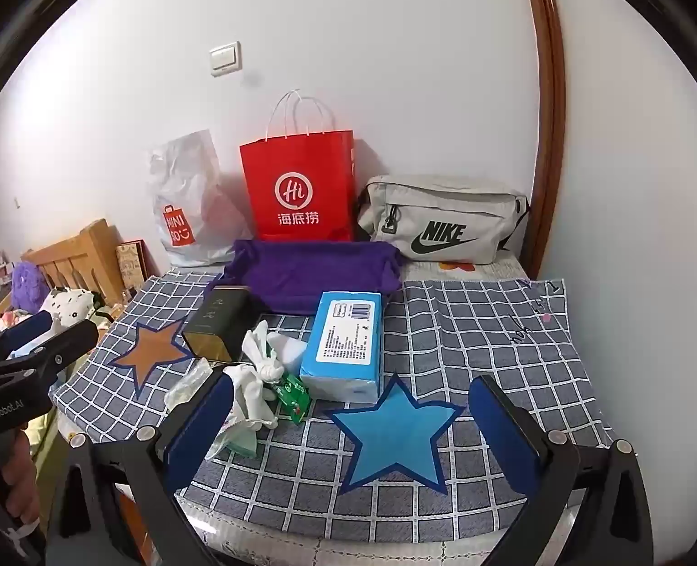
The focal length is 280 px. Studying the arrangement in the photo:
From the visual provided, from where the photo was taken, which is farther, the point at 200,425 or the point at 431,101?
the point at 431,101

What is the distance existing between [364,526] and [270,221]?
608mm

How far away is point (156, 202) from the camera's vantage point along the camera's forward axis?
54.1 centimetres

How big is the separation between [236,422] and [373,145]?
0.626 metres

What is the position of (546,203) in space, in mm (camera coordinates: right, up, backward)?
(514, 214, -578)

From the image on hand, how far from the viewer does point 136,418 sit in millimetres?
292

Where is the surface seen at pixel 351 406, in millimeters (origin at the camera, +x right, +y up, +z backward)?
(3, -153, -325)

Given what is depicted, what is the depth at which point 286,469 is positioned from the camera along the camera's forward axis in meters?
0.257

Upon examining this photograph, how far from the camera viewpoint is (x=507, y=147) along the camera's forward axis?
1.847 feet

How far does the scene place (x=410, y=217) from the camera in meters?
0.563

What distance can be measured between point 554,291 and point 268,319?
0.583 metres

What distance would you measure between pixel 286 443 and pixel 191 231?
0.502 meters

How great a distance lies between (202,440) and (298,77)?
714 mm

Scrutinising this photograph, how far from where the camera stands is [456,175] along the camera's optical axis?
626 mm

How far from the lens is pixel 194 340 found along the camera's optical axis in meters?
0.373

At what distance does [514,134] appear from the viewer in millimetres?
541

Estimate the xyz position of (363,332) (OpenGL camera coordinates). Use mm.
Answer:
(20, -63, -355)

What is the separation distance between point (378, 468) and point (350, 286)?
34.0 cm

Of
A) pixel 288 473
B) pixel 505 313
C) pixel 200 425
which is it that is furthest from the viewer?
pixel 505 313

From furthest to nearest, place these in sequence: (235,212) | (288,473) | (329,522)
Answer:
(235,212), (288,473), (329,522)

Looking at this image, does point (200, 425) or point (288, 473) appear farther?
point (288, 473)

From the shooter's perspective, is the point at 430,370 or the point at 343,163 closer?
the point at 430,370

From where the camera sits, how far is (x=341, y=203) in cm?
58.1
